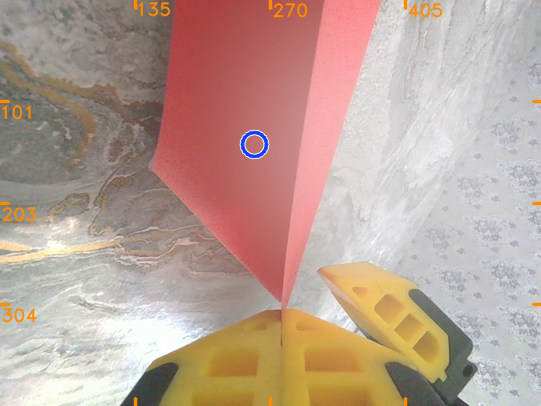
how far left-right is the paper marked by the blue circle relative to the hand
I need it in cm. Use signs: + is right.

-0.5

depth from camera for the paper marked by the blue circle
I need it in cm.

6.2

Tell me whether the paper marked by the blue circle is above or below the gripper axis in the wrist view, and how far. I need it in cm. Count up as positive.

5.5

